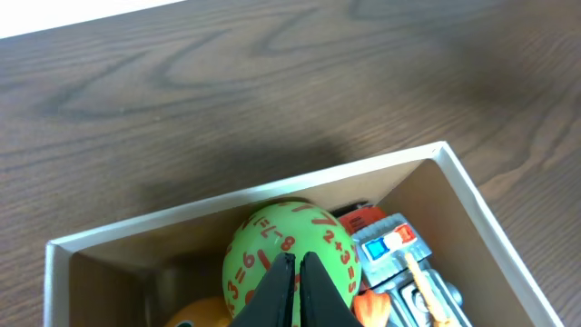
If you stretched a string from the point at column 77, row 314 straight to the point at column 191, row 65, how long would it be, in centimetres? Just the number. 24.0
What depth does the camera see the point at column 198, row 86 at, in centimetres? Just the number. 28.7
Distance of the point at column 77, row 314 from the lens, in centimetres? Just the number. 12.3
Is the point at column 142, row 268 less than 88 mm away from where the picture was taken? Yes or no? No.
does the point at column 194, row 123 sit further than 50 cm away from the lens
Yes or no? No.
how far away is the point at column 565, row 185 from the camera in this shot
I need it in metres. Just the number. 0.281
